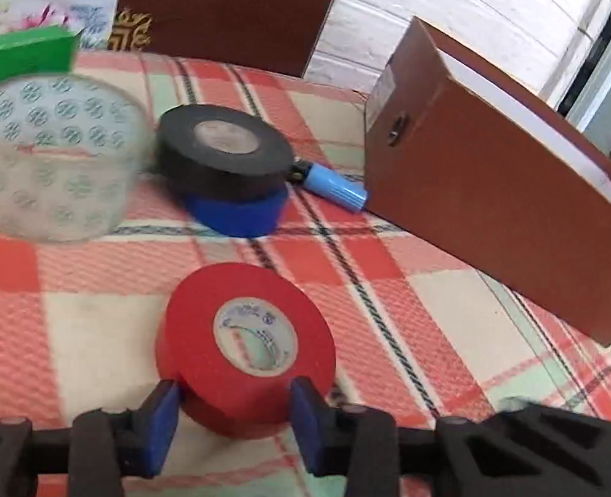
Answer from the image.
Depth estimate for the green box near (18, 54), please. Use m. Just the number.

0.185

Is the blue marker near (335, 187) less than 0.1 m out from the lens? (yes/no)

No.

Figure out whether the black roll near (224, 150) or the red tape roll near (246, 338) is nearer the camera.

red tape roll

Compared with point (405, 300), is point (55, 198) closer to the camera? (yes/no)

Yes.

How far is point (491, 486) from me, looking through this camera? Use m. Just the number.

0.065

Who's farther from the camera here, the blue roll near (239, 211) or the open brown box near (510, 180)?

open brown box

